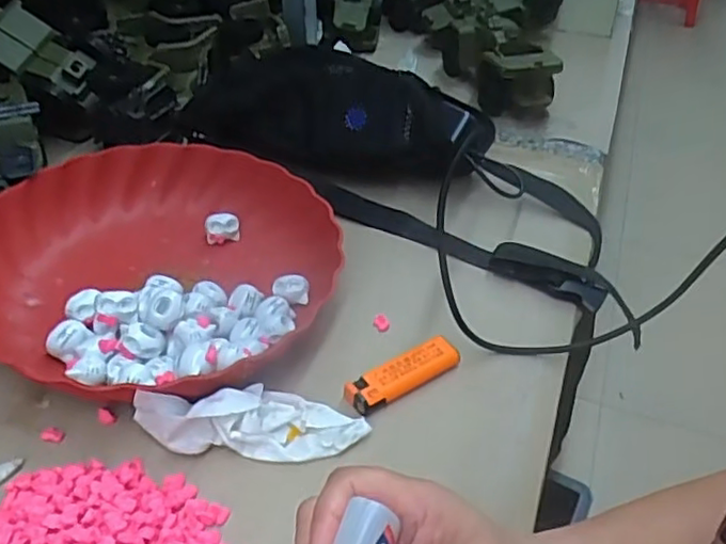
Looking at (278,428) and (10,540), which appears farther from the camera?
(278,428)

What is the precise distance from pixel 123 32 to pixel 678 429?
1227mm

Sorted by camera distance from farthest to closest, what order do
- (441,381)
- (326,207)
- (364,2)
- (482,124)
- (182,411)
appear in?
(364,2) → (482,124) → (326,207) → (441,381) → (182,411)

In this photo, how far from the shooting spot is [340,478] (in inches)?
11.08

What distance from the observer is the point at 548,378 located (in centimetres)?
44.9

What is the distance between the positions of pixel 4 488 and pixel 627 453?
124.7 centimetres

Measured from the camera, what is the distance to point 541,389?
0.440m

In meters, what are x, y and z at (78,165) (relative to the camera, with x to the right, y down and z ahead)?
(-0.220, -0.082, 0.530)

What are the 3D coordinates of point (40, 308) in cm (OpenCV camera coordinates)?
(-22.4, 2.6, 47.6)

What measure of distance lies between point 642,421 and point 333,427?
1136mm

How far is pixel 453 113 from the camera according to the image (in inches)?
23.32

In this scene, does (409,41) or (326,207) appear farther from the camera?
(409,41)

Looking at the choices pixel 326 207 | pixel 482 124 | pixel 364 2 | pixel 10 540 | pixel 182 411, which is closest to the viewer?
pixel 10 540

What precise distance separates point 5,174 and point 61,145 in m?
0.191

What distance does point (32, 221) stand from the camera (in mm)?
506

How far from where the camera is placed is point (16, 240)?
494 millimetres

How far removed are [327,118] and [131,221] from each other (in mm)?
190

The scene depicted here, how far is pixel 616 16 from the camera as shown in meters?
1.041

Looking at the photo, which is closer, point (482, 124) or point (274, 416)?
point (274, 416)

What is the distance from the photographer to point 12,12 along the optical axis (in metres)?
0.650

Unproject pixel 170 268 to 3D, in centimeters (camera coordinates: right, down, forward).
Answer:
(-15.0, -0.3, 52.8)

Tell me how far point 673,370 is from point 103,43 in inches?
46.80

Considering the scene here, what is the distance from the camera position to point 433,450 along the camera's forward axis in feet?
1.324
